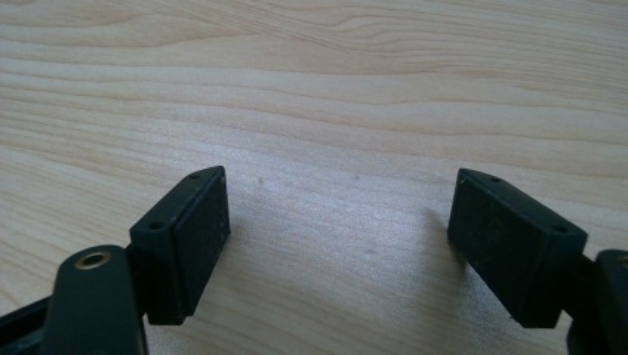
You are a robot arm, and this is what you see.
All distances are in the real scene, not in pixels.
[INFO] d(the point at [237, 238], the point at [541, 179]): 10.6 centimeters
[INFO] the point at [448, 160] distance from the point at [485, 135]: 2.0 centimeters
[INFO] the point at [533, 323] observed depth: 6.2 centimeters
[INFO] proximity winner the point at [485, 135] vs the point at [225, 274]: the point at [225, 274]
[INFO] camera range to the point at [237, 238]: 10.3 centimeters
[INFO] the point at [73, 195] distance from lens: 10.9 centimeters
